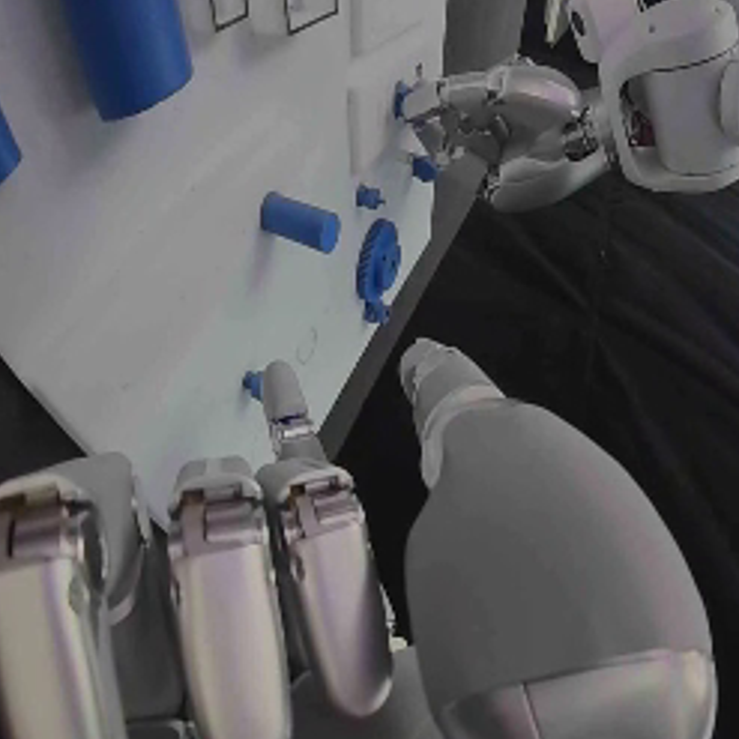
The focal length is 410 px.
Q1. What's the depth to the surface at column 207, row 142? I need it in meters.
A1. Close to 0.154 m.

Q2. Find which of the surface at column 668, row 387 and the surface at column 145, row 142 lies farther from the camera.
A2. My answer is the surface at column 668, row 387.

Q3. What's nearer the camera in this picture, the surface at column 525, row 243 or the surface at column 64, row 336?
A3. The surface at column 64, row 336 is closest.

Q4. What's the z-distance of the surface at column 620, row 225 from the camera? I need it in meters.
A4. The camera is 1.114 m from the surface at column 620, row 225.

Q5. Based on this photo, what's the distance between the surface at column 513, row 363 and the surface at column 525, row 243? I need it in meters.
A5. Roughly 0.351 m in a straight line.

Q6. What's the camera depth reading for the surface at column 513, row 363? I need it in meters.
A6. Roughly 0.830 m from the viewpoint.

